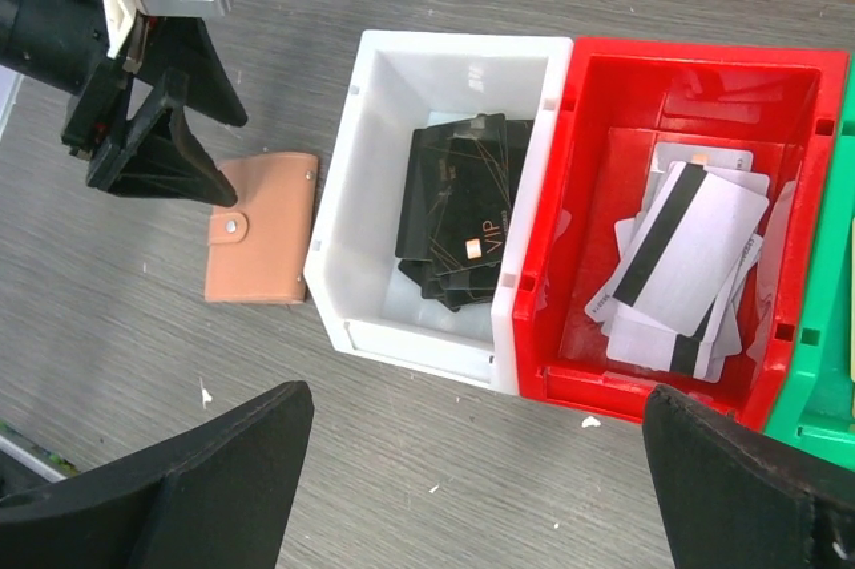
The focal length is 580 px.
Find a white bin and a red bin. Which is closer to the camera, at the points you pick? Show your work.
White bin: pixel (434, 79), depth ≈ 33.2 cm
Red bin: pixel (750, 99), depth ≈ 27.7 cm
Comparison: 27.7 < 33.2
Closer: red bin
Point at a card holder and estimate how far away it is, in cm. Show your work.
Pixel: (257, 229)
Edge pixels: (252, 301), (268, 155)
Size in pixels = sqrt((268 - 252)^2 + (301 - 155)^2) = 147 px
Actual size ≈ 10.4 cm
Distance = focal length * actual size / size in pixels = 580 * 10.4 / 147 = 41.0 cm
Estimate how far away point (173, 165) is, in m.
0.34
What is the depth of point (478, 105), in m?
0.35
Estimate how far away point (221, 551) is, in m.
0.10
